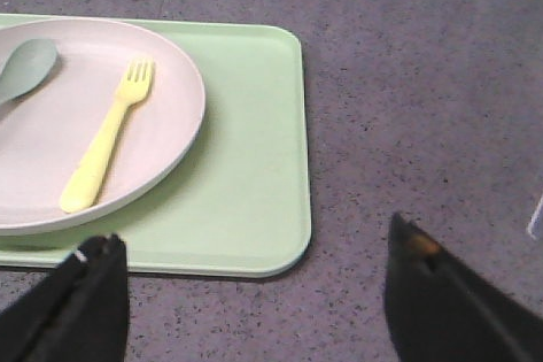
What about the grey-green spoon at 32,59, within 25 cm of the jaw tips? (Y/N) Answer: N.
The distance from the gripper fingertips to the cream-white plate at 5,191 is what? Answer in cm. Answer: 30.6 cm.
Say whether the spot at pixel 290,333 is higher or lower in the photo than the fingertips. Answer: Lower.
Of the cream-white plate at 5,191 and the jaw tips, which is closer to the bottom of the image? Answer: The jaw tips.
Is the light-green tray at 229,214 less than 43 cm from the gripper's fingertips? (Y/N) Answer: Y.
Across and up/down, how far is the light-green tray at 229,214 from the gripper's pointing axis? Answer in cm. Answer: Left: 1.3 cm / down: 11.5 cm.
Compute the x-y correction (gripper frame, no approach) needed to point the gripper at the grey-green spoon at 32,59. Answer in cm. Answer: Left: 18.1 cm / down: 5.0 cm.
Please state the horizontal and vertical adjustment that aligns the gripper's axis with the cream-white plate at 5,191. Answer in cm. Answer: Left: 16.2 cm / down: 10.7 cm.
